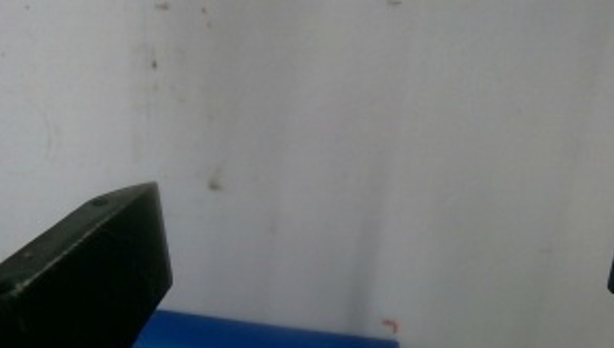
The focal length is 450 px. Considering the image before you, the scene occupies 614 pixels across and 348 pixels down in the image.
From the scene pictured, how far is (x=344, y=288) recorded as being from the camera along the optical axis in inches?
10.76

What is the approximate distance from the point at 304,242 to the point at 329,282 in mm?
29

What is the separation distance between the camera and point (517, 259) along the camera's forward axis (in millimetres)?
254

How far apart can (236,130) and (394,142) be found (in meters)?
0.091

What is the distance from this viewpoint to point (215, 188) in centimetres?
27.3

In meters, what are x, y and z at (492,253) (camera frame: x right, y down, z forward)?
(0.109, 0.046, 0.256)

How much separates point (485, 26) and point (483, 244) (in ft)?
0.400

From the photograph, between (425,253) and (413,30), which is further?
(425,253)

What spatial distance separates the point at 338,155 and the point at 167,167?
0.334 ft

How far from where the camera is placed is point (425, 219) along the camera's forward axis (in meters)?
0.258

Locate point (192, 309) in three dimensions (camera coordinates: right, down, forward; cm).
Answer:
(-7.2, 8.6, 29.1)

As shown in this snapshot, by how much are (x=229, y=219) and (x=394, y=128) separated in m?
0.112

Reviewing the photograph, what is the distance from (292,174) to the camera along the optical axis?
26.5 cm

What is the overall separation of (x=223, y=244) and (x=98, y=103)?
11.0 centimetres

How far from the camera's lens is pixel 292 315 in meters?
0.282

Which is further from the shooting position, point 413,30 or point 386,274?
point 386,274

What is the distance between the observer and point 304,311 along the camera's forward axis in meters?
0.280

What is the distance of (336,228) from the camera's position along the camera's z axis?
0.267 meters

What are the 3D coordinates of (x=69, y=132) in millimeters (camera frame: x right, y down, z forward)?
(-140, -25, 280)

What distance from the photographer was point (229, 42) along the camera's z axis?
0.839 ft
